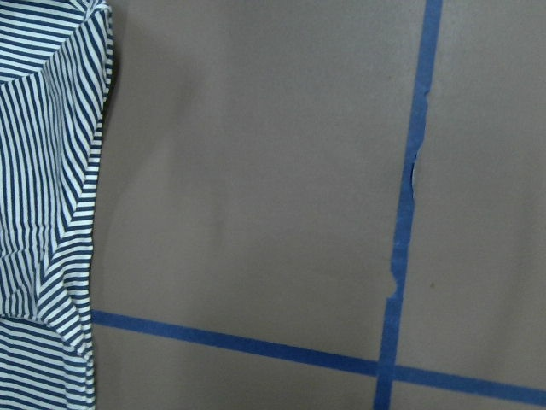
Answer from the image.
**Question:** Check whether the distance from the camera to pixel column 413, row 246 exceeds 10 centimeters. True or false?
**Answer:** true

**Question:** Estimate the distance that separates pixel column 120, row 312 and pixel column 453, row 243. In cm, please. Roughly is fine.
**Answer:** It comes to 22 centimeters.

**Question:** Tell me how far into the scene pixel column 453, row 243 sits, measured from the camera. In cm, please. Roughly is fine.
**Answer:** Estimated at 24 centimeters.

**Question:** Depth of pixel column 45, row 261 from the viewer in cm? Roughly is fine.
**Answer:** 27 centimeters from the camera.

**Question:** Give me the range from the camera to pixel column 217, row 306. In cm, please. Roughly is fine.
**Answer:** Depth: 26 centimeters.

